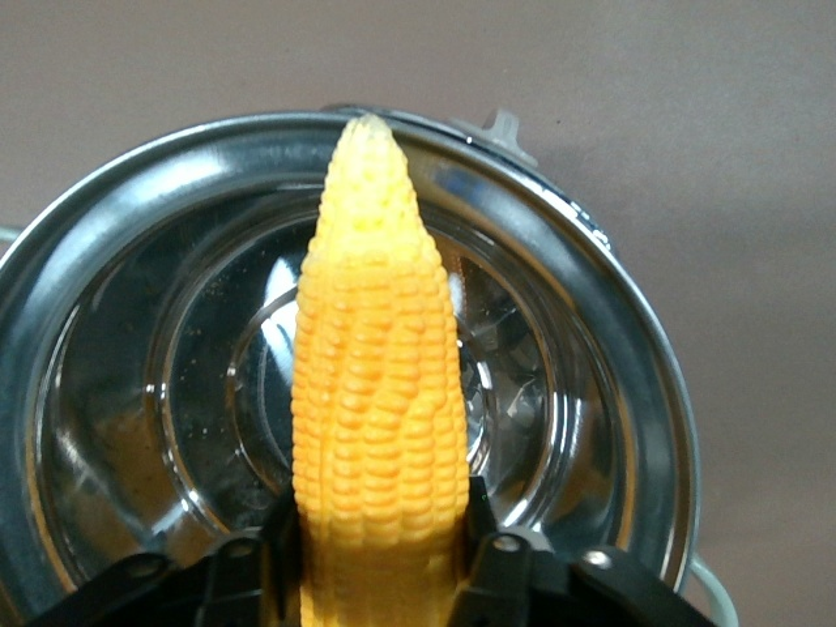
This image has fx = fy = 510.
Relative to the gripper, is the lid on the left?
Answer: yes
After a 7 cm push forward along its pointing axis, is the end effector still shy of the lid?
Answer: no
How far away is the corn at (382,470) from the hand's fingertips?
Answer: Roughly 4.3 cm.
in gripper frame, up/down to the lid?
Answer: Approximately 5.9 cm up.
